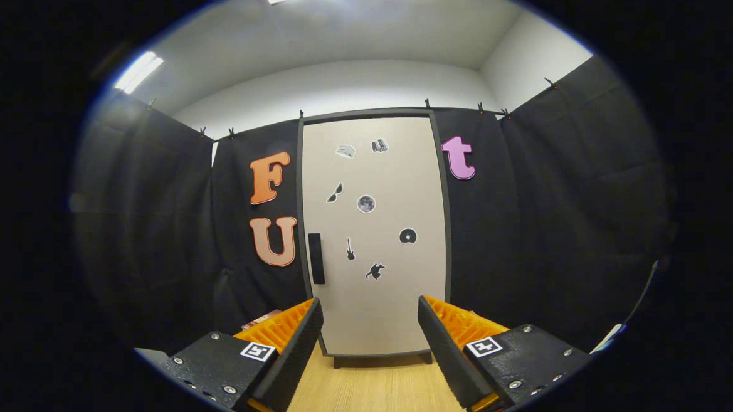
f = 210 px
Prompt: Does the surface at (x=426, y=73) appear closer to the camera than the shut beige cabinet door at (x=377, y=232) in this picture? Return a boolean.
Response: False

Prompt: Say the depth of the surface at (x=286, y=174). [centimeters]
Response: ~101.4 cm

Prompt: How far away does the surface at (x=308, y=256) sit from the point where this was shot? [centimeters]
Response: ~46.9 cm

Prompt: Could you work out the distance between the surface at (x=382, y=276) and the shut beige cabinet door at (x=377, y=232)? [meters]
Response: ~0.126 m

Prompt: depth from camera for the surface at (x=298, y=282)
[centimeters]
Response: ~98.8 cm

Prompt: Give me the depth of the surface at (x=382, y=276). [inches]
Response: ~18.7 in

